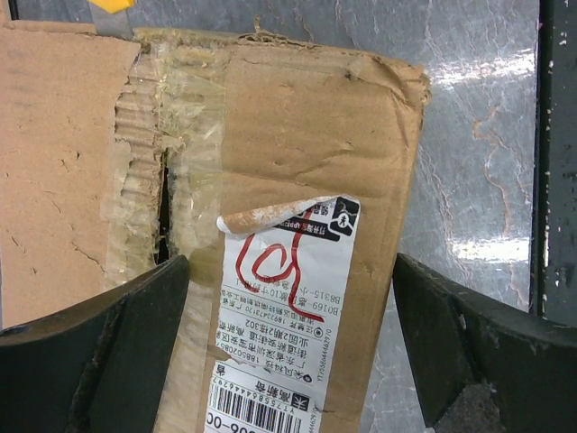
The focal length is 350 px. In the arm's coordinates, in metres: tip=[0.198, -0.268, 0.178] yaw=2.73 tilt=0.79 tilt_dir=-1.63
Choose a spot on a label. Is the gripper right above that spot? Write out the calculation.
Label: at (285, 272)
Going straight down, the gripper lands at: (289, 262)
Offset right in the picture ≈ 0.005 m
Offset up in the picture ≈ 0.001 m
Picture right, in the arm's axes = (cos(yaw), sin(yaw)) = (cos(2.73), sin(2.73)) = (-0.916, 0.400)
Picture up, in the arm's axes = (-sin(yaw), cos(yaw)) = (-0.400, -0.916)
Move = offset right × picture right + offset up × picture up = 0.005 × (-0.916, 0.400) + 0.001 × (-0.400, -0.916) = (-0.005, 0.001) m
Goal = tip + move = (0.198, -0.268) + (-0.005, 0.001) = (0.193, -0.267) m
Distance to move = √((-0.005)² + 0.001²) = 0.005 m
Lined up (within 0.02 m)? 0.005 < 0.02, so yes
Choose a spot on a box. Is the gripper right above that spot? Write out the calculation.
Box: at (285, 139)
Going straight down, the gripper lands at: (289, 262)
Offset right in the picture ≈ 0.006 m
Offset up in the picture ≈ 0.049 m
Picture right, in the arm's axes = (cos(yaw), sin(yaw)) = (cos(2.73), sin(2.73)) = (-0.916, 0.400)
Picture up, in the arm's axes = (-sin(yaw), cos(yaw)) = (-0.400, -0.916)
Move = offset right × picture right + offset up × picture up = 0.006 × (-0.916, 0.400) + 0.049 × (-0.400, -0.916) = (-0.025, -0.042) m
Goal = tip + move = (0.198, -0.268) + (-0.025, -0.042) = (0.173, -0.310) m
Distance to move = √((-0.025)² + (-0.042)²) = 0.049 m
Lined up (within 0.02 m)? 0.049 ≥ 0.02, so no
